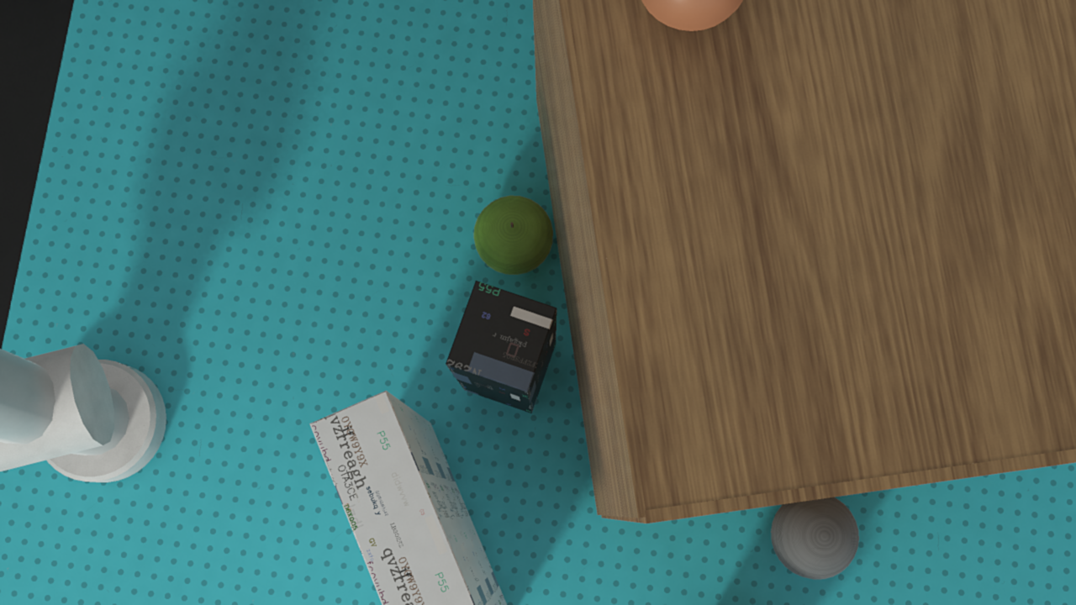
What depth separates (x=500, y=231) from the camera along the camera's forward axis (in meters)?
1.019

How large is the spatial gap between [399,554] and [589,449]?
0.292 m

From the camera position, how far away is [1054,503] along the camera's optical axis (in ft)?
3.398

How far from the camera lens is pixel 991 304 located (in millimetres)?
568

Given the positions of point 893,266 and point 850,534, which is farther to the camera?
point 850,534

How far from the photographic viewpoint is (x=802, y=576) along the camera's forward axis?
3.234 ft

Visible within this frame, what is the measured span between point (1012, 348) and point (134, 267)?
801mm

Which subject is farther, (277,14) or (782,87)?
(277,14)

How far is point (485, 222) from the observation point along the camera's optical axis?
102.7 centimetres

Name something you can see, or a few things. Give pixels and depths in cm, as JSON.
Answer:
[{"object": "box", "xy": [503, 346], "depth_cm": 87.0}]

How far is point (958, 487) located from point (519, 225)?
457mm

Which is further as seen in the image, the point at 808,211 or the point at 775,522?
the point at 775,522

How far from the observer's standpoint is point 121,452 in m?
1.018

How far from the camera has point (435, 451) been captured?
96.9cm

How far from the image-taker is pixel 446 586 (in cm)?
74.6

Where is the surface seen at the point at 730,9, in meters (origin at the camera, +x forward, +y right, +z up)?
(0.561, 0.093, 0.142)

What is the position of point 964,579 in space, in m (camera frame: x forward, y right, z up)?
(1.025, 0.377, -0.245)

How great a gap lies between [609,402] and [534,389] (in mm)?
311
